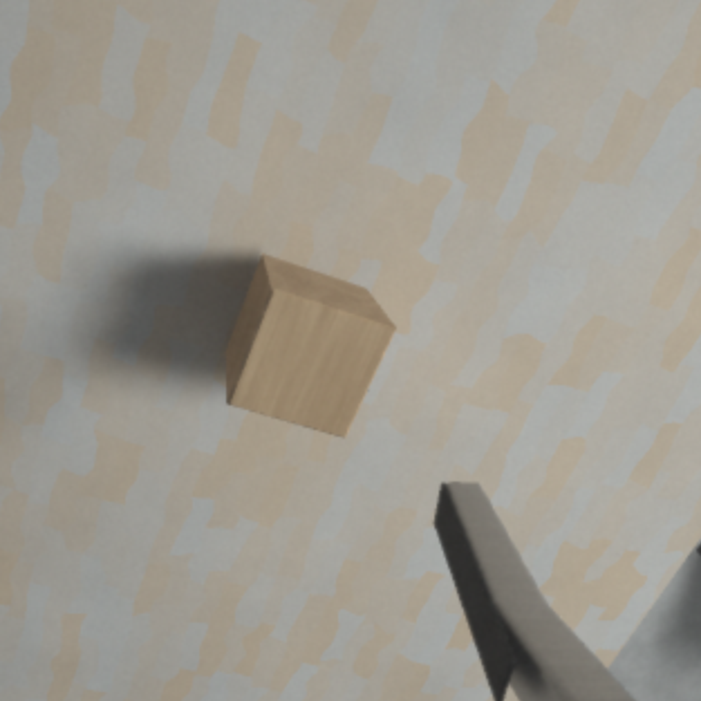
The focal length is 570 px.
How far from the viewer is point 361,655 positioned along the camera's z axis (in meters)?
0.265

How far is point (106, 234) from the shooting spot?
166 millimetres

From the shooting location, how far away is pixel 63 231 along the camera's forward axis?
162 millimetres

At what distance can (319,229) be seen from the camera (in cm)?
18.1

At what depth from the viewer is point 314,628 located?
25.3 cm

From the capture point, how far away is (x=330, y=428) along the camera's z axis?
6.66 inches

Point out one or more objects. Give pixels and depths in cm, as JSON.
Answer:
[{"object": "block", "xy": [305, 348], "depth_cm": 15.7}]

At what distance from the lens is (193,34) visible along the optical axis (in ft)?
0.487
